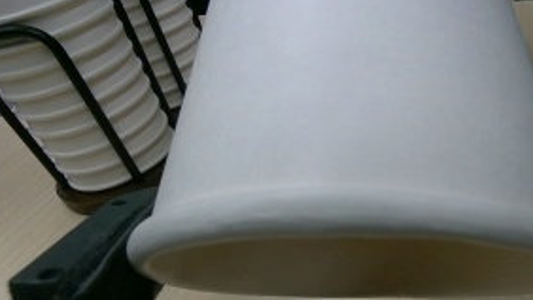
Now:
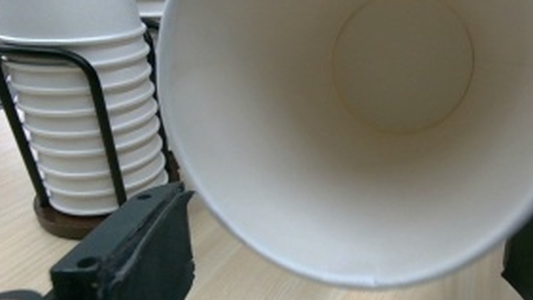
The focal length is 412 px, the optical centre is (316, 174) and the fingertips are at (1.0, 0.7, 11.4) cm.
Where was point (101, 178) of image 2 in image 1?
[104, 150]
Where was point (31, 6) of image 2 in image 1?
out of view
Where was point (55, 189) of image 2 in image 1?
[67, 170]
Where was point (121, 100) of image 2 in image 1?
[98, 65]
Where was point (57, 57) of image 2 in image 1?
[14, 35]
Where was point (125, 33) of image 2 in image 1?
out of view
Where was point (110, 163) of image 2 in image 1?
[107, 134]
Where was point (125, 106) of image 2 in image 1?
[104, 71]
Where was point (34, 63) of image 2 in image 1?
out of view
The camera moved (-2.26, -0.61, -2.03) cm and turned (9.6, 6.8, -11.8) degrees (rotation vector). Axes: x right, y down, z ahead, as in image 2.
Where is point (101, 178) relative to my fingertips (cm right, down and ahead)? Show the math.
In image 1: (104, 150)
Lens distortion: small
Corrected for the turn = (104, 150) rotated by (-9.6, -6.8, 11.8) degrees = (42, 168)
Disparity in x = 42 - 101 = -59 px
Pixels from centre = 42 - 316 = -274 px
Depth = (focal length * move right - pixels from centre * move ahead) / disparity = (412 * (-2.26) - (-274) * (-2.03)) / (-59) = (-931.12 - 556.22) / (-59) = -1487.34 / (-59) = 25.2 cm
Right of the camera = (x - centre x) * depth / focal length = (101 - 316) * 25.2 / 412 = -13.2 cm
Down from the camera = (y - centre y) * depth / focal length = (178 - 174) * 25.2 / 412 = 0.2 cm
Offset = (right, down, depth) - fingertips = (-13.2, 0.2, 25.2) - (1.0, 0.7, 11.4) = (-14.2, -0.5, 13.8) cm
Between the fingers? no
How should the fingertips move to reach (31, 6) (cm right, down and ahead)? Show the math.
In image 1: out of view, so can't triangulate
Estimated depth ~ 21.4 cm
Right of the camera ~ -15.0 cm
Down from the camera ~ -8.8 cm
Offset = (right, down, depth) - fingertips = (-15.0, -8.8, 21.4) - (1.0, 0.7, 11.4) = (-16.0, -9.5, 10.0) cm
Between the fingers? no
